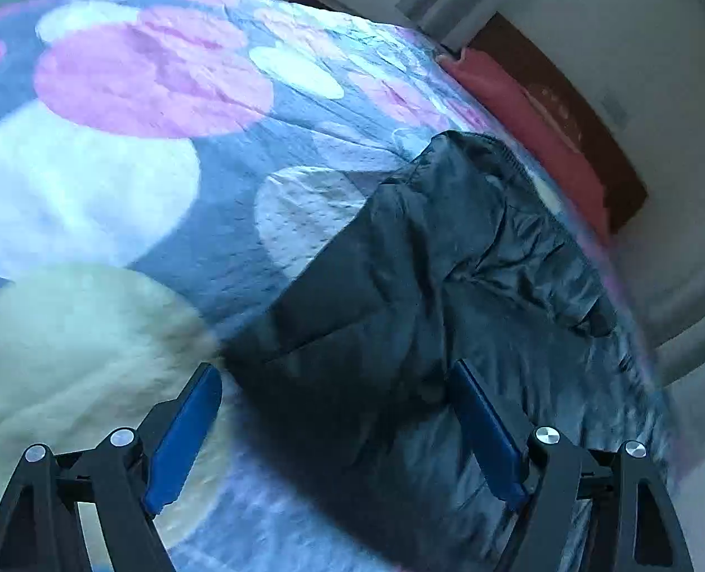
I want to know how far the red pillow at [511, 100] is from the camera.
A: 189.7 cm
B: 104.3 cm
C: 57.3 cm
B
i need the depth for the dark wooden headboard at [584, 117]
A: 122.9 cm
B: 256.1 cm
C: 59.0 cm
A
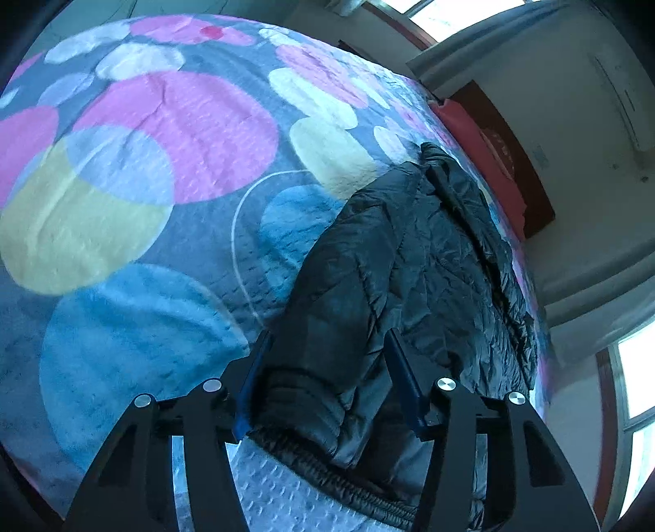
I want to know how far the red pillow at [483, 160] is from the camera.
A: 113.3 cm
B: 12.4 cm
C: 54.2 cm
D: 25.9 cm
A
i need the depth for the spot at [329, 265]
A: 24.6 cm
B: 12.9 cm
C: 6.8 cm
B
